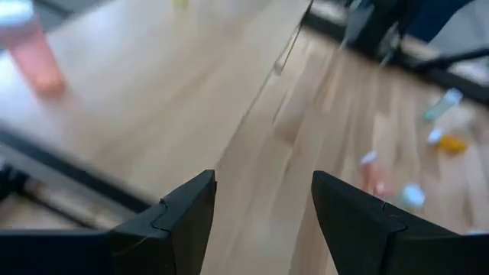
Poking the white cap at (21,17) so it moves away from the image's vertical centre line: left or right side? right
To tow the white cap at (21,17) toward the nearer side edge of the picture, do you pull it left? yes
